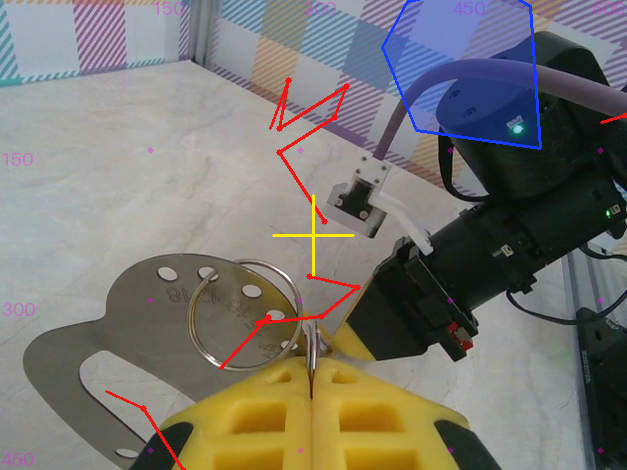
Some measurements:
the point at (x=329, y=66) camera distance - 68.4 cm
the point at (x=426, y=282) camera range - 22.5 cm
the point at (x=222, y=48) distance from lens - 76.1 cm
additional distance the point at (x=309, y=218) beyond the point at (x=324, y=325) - 11.2 cm
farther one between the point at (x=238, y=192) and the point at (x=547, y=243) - the point at (x=238, y=192)
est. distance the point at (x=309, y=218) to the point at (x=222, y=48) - 50.8 cm
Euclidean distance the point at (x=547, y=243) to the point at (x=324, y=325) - 18.1 cm
